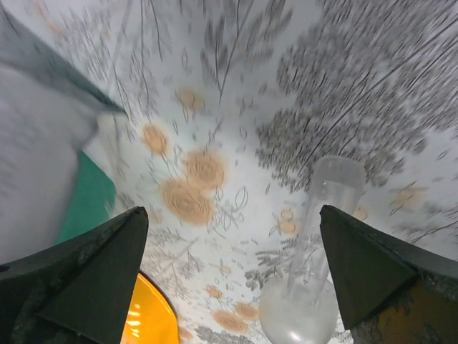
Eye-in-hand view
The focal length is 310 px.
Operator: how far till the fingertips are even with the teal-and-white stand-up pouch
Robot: 7 mm.
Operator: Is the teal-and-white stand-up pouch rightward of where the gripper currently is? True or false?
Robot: False.
